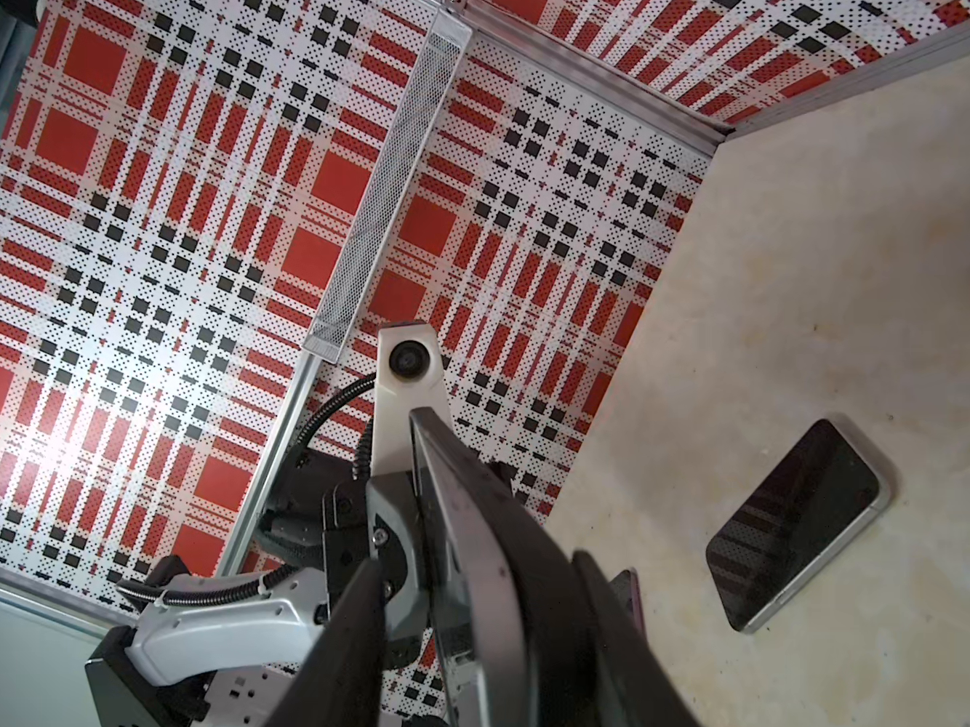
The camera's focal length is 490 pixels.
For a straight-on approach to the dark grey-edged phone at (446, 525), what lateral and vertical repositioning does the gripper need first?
0.3 cm left / 0.9 cm up.

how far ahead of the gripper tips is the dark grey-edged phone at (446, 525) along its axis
Roughly 0.6 cm.

